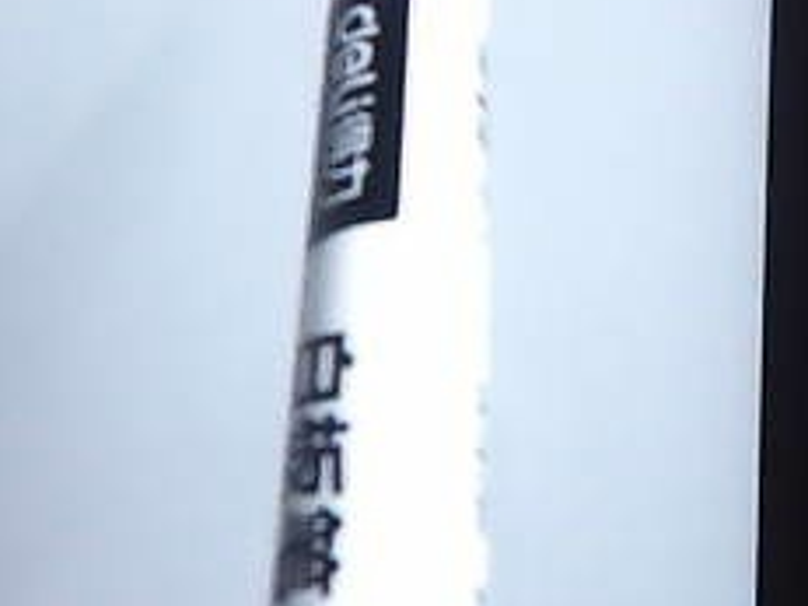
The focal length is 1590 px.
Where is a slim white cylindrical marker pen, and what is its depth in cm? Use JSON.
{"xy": [376, 579], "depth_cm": 10.4}
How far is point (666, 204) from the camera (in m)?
0.419
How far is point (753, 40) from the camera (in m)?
0.400
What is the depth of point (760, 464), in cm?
45.2
